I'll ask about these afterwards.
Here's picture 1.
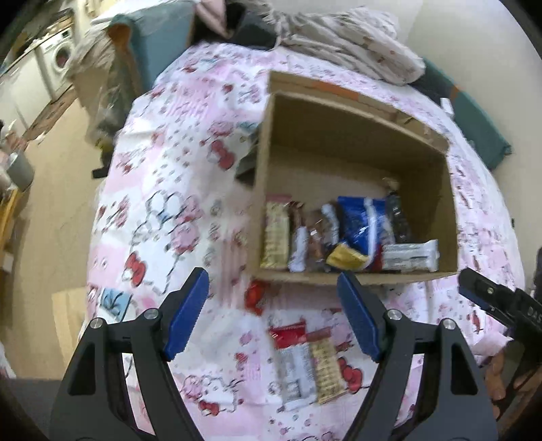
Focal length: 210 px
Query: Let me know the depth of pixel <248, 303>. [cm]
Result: 22.2
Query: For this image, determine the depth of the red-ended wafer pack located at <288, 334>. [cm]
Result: 20.8
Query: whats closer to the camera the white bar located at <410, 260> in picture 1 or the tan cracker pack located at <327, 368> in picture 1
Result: tan cracker pack
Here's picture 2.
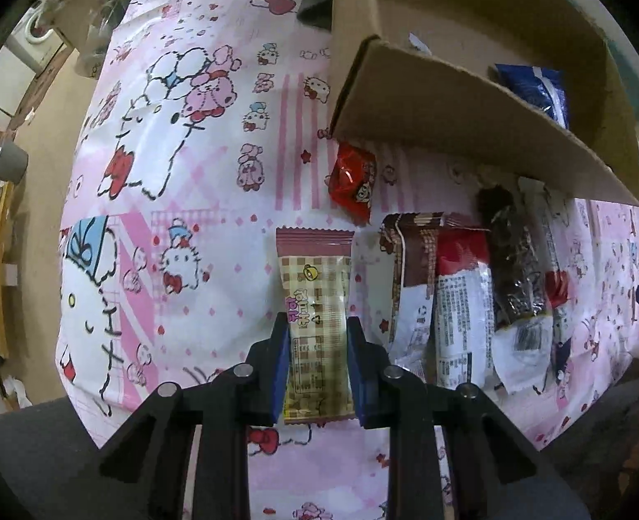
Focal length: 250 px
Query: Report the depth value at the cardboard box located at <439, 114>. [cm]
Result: 8.3
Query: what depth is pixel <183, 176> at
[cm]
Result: 12.1
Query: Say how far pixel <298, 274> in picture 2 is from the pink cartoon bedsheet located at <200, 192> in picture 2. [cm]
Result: 6.8
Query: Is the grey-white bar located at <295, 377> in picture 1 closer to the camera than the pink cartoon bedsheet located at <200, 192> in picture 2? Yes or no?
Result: No.
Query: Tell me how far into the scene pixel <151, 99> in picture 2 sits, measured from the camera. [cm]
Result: 12.7
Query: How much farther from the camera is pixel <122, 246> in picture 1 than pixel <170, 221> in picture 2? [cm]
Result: 10.6
